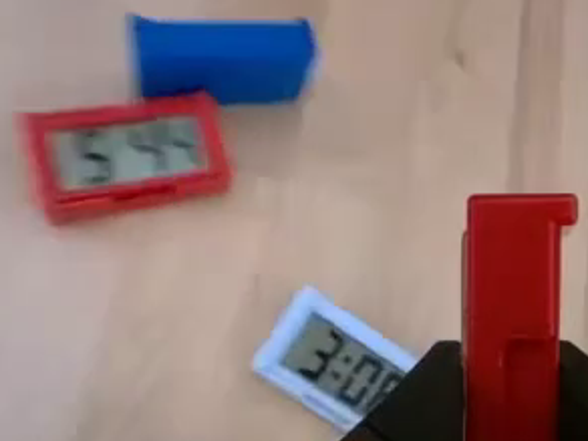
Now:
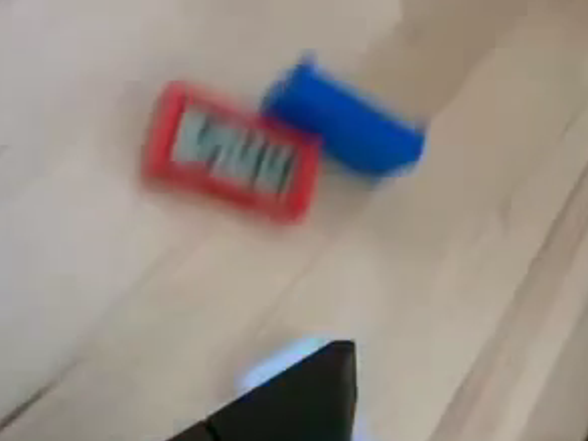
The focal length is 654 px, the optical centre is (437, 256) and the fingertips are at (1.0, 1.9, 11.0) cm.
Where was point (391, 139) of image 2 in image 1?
[279, 50]
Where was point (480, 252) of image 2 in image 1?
[452, 109]
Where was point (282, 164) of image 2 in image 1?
[183, 134]
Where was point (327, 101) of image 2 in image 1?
[186, 49]
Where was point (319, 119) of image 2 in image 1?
[189, 73]
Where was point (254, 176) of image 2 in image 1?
[161, 161]
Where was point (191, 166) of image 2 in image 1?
[87, 188]
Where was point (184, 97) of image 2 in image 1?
[39, 129]
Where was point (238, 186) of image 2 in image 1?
[149, 180]
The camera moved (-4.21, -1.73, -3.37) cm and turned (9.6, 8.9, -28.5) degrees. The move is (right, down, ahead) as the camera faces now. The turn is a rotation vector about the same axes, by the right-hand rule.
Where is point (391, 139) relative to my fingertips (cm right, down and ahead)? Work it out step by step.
In image 1: (279, 50)
Lens distortion: small
Without the rotation = (279, 50) rotated by (-9.6, -8.9, 28.5) degrees = (273, 82)
Disparity in x = 273 − 391 = -118 px
Pixels from centre = 273 − 437 = -164 px
Depth = (focal length × move right − pixels from centre × move ahead) / disparity = (654 × (-4.21) − (-164) × (-3.37)) / (-118) = (-2753.34 − 552.68) / (-118) = -3306.02 / (-118) = 28.0 cm
Right of the camera = (x − centre x) × depth / focal length = (391 − 437) × 28.0 / 654 = -2.0 cm
Down from the camera = (y − centre y) × depth / focal length = (139 − 256) × 28.0 / 654 = -5.0 cm
Offset = (right, down, depth) − fingertips = (-2.0, -5.0, 28.0) − (1.0, 1.9, 11.0) = (-3.0, -6.9, 17.0) cm
Between the fingers? no
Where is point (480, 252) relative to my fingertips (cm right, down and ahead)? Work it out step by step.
In image 1: (452, 109)
Lens distortion: small
Without the rotation = (452, 109) rotated by (-9.6, -8.9, 28.5) degrees = (395, 216)
Disparity in x = 395 − 480 = -85 px
Pixels from centre = 395 − 437 = -42 px
Depth = (focal length × move right − pixels from centre × move ahead) / disparity = (654 × (-4.21) − (-42) × (-3.37)) / (-85) = (-2753.34 − 141.54) / (-85) = -2894.88 / (-85) = 34.1 cm
Right of the camera = (x − centre x) × depth / focal length = (480 − 437) × 34.1 / 654 = 2.2 cm
Down from the camera = (y − centre y) × depth / focal length = (252 − 256) × 34.1 / 654 = -0.2 cm
Offset = (right, down, depth) − fingertips = (2.2, -0.2, 34.1) − (1.0, 1.9, 11.0) = (1.2, -2.1, 23.1) cm
Between the fingers? no
